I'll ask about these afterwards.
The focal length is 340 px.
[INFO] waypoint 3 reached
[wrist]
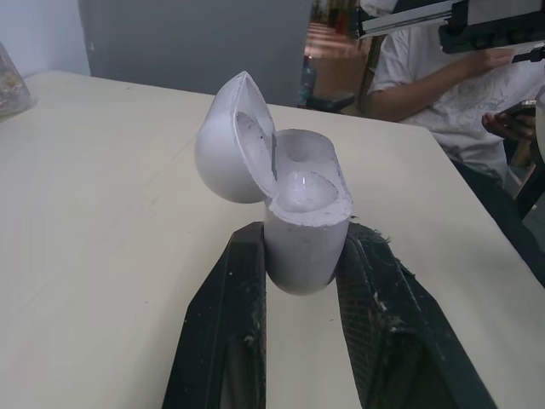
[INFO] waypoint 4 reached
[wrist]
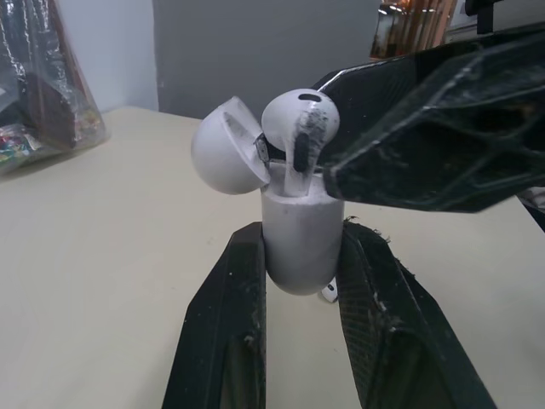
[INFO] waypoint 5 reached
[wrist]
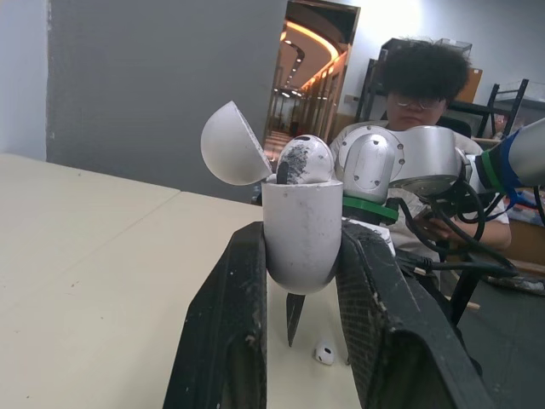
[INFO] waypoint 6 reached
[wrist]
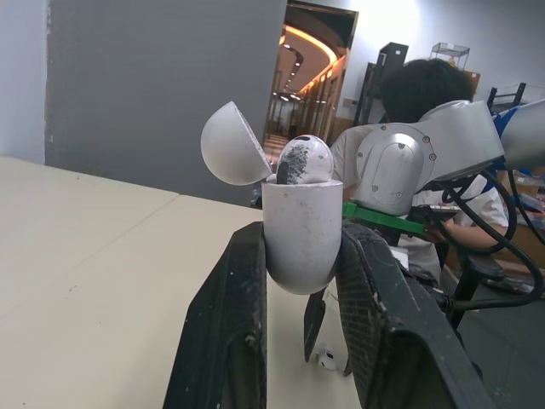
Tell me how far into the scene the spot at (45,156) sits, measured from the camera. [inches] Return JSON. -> {"value_in": 32.1}
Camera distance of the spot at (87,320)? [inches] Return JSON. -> {"value_in": 11.2}
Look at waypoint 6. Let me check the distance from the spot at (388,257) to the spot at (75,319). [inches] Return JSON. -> {"value_in": 11.7}
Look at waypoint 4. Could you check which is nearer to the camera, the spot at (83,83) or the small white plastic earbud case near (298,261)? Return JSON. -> {"value": "small white plastic earbud case near (298,261)"}
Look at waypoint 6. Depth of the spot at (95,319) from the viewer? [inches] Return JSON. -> {"value_in": 11.3}
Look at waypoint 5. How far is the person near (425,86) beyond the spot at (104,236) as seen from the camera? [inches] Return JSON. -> {"value_in": 15.2}
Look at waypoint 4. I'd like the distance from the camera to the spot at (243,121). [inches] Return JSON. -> {"value_in": 3.0}
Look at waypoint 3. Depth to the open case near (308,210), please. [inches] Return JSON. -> {"value_in": 2.9}
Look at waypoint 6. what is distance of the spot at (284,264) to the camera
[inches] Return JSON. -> {"value_in": 3.3}
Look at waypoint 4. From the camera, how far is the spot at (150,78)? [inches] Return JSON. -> {"value_in": 33.5}
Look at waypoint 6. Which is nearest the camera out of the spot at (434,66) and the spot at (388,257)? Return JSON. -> {"value": "spot at (388,257)"}
